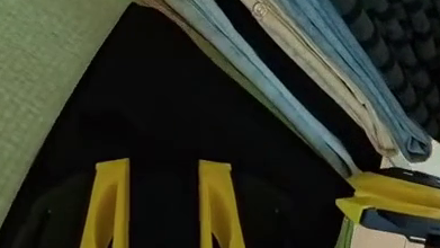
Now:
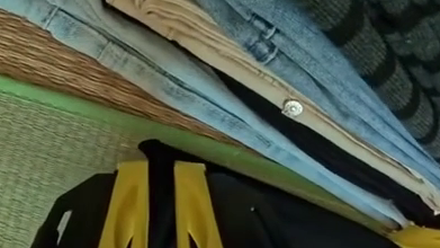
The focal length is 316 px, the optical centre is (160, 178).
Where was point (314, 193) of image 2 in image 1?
[273, 111]
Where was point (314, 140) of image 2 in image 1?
[275, 53]
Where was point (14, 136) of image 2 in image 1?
out of view
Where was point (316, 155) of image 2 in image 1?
[276, 68]
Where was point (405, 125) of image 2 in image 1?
[337, 4]
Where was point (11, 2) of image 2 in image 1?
out of view
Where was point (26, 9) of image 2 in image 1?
out of view
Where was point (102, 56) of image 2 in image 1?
out of view
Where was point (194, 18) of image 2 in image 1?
out of view
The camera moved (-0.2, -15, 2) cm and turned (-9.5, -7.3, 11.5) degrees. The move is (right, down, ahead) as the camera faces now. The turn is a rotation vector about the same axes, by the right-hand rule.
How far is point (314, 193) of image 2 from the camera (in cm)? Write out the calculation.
Same point in image 1: (273, 111)
Lens distortion: too large to triangulate
Estimated depth: about 24.6 cm
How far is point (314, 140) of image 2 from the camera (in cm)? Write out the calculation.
Same point in image 1: (275, 53)
Lens distortion: too large to triangulate
Estimated depth: about 20.7 cm
